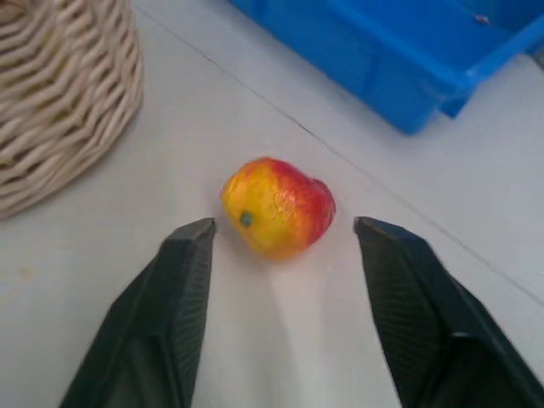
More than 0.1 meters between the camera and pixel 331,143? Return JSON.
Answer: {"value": true}
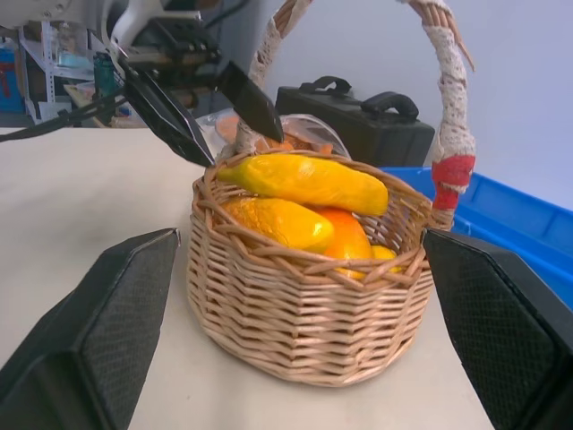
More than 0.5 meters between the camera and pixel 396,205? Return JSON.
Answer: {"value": false}
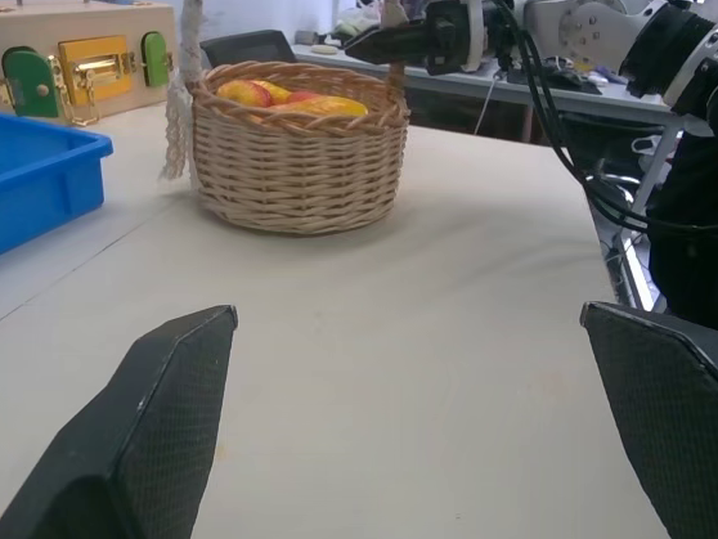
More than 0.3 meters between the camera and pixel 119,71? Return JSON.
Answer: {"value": true}
